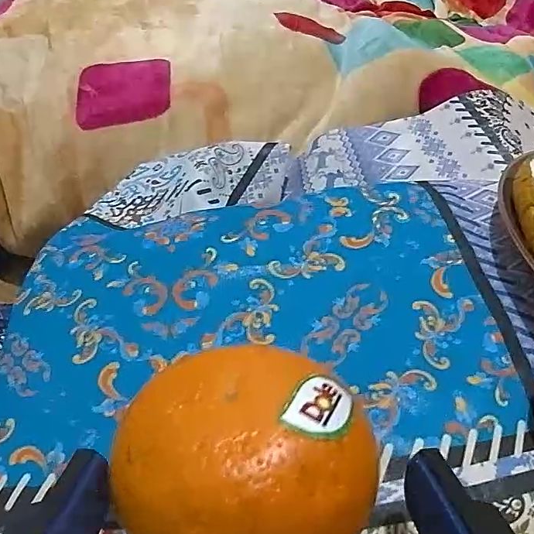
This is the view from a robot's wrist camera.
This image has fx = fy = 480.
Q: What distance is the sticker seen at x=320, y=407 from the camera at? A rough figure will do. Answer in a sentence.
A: I'd say 4 in.
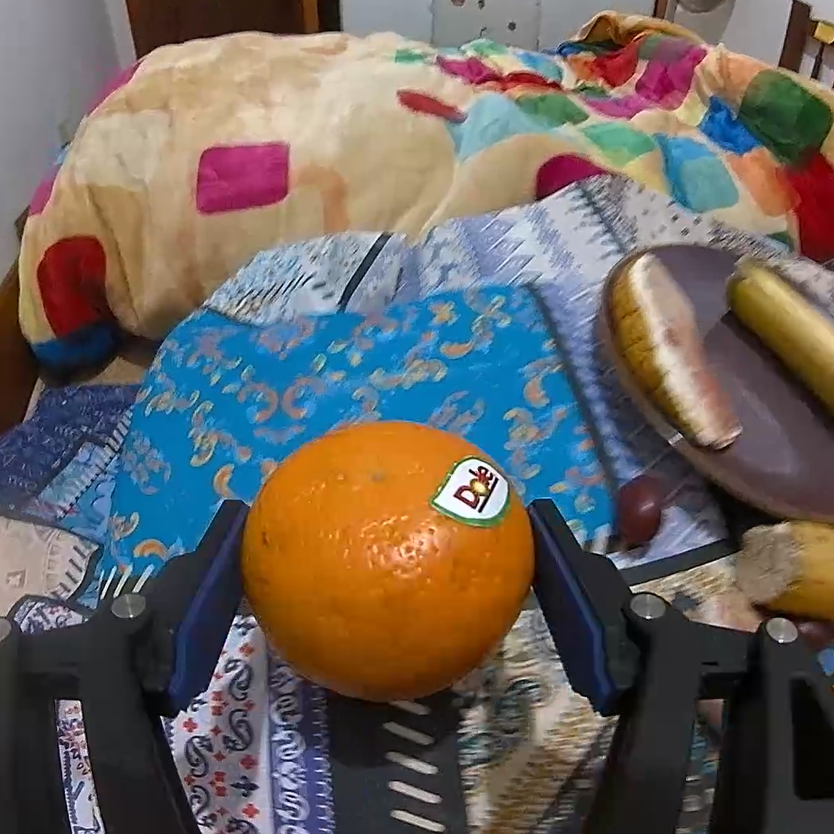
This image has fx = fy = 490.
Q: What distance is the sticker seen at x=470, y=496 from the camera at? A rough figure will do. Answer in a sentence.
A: I'd say 4 in.
